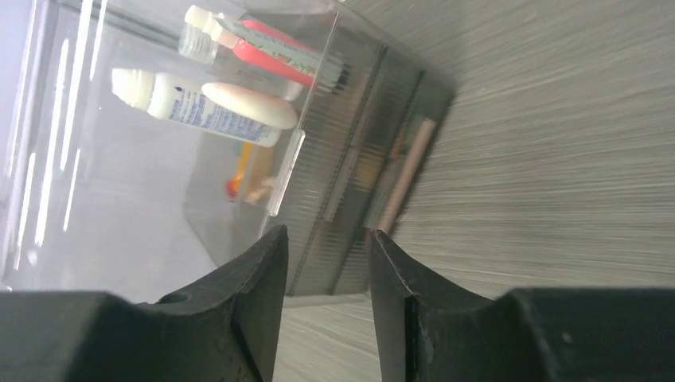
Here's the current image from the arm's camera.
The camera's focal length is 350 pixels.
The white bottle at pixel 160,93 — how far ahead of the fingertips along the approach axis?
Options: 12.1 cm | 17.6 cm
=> 17.6 cm
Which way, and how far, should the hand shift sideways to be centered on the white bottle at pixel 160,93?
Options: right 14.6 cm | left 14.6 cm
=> left 14.6 cm
